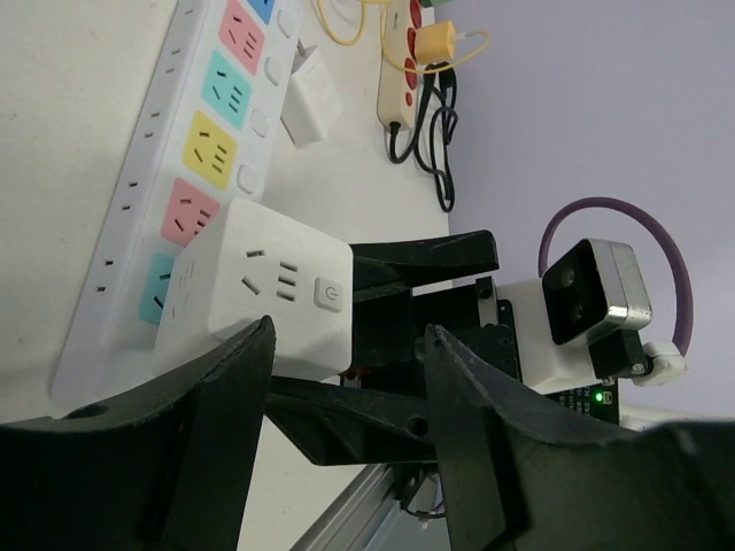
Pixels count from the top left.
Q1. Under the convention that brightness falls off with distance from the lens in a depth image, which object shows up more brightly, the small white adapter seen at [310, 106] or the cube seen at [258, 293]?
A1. the cube

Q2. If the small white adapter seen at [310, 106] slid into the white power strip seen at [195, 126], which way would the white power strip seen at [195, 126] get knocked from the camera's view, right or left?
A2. left

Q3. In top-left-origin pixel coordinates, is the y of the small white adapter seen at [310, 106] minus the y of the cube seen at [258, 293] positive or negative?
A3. negative

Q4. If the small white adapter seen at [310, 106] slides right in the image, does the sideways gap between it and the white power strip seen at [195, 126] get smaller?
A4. no

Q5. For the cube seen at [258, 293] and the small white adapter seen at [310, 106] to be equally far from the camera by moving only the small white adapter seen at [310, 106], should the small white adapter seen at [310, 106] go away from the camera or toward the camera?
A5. toward the camera

